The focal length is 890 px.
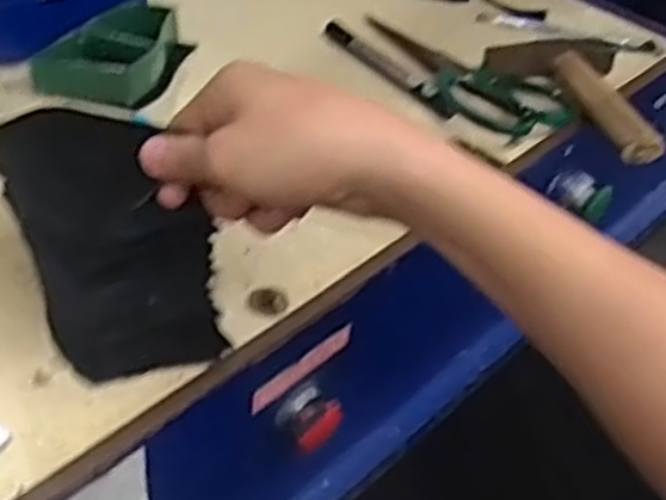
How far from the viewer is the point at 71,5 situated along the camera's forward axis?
68.3 centimetres

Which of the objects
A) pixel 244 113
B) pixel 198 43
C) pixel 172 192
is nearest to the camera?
pixel 244 113

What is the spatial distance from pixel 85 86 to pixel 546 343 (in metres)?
0.41

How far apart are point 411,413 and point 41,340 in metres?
0.32

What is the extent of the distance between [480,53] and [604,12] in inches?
6.59

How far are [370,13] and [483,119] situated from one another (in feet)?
0.61

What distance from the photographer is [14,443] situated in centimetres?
43.1

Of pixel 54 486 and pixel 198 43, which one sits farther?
pixel 198 43

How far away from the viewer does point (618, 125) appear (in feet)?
2.08

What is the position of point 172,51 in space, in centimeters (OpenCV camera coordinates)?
(-12.4, -15.3, 68.5)

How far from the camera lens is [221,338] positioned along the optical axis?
48.6 cm

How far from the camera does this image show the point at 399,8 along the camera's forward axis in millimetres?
787

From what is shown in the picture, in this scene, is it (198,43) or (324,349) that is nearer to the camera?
(324,349)

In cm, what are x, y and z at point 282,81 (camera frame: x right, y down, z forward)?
(-2.2, -7.3, 38.2)

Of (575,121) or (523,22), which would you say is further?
(523,22)

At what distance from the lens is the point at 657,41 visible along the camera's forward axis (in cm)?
78.6

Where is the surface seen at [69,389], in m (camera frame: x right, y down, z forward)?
(-0.136, 0.072, 0.460)

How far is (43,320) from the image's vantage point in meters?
0.49

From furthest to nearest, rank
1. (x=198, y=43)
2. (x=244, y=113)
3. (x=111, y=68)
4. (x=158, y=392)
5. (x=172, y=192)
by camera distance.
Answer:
(x=198, y=43), (x=111, y=68), (x=158, y=392), (x=172, y=192), (x=244, y=113)

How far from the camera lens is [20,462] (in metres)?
0.42

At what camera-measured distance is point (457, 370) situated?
73.1 cm

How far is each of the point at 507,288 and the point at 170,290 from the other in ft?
0.61

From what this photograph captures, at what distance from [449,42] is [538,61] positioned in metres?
0.08
